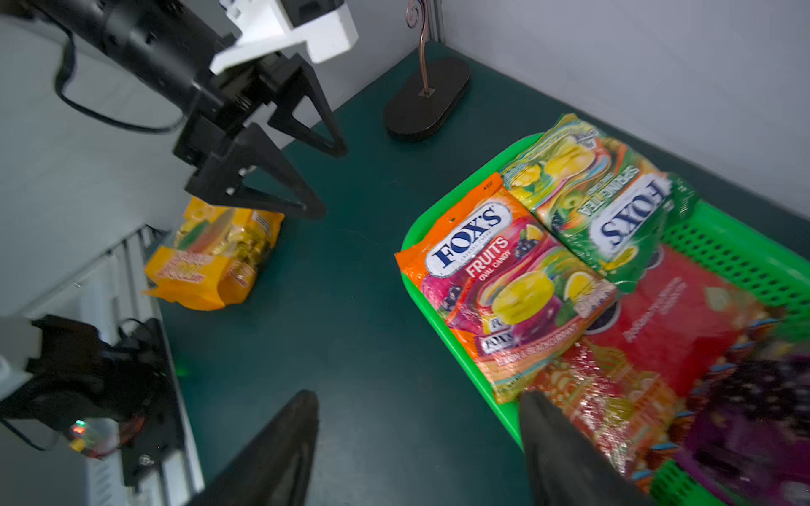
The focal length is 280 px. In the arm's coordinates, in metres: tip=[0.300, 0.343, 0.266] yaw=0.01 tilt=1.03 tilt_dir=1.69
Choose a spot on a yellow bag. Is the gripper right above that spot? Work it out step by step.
Yellow bag: at (203, 266)
Spot straight below the gripper: (452, 429)
Gap right in the picture ≈ -0.343 m
Gap up in the picture ≈ 0.185 m
Picture right, in the arm's axes = (cos(yaw), sin(yaw)) = (cos(0.01), sin(0.01)) = (1.000, 0.010)
Picture up, in the arm's axes = (-sin(yaw), cos(yaw)) = (-0.010, 1.000)
Move = gap right * picture right + gap up * picture up = -0.343 * (1.000, 0.010) + 0.185 * (-0.010, 1.000) = (-0.345, 0.182) m
New position = tip + move = (0.300, 0.343) + (-0.345, 0.182) = (-0.045, 0.525) m
Length of the move = sqrt((-0.345)^2 + 0.182^2) = 0.390 m
Lined up (within 0.02 m)? 0.390 >= 0.02, so no
